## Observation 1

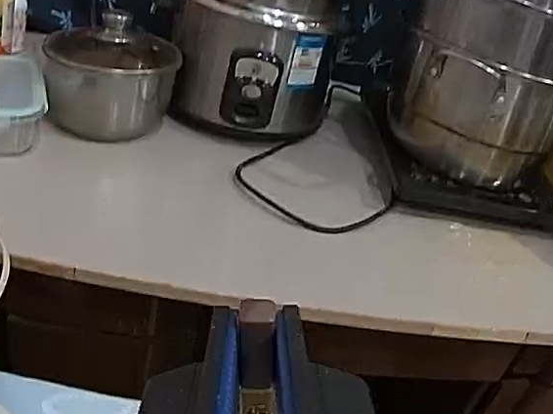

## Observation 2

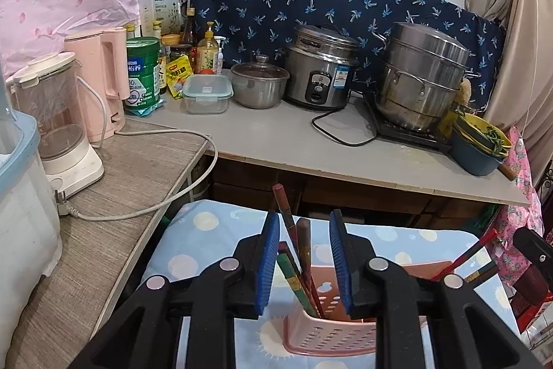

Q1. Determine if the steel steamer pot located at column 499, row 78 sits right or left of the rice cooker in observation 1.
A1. Right

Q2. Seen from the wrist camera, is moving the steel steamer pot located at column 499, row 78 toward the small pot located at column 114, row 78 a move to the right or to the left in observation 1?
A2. Left

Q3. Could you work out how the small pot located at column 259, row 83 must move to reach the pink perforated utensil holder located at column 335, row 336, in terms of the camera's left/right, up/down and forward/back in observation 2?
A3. Right by 16.4cm, down by 38.7cm, back by 51.1cm

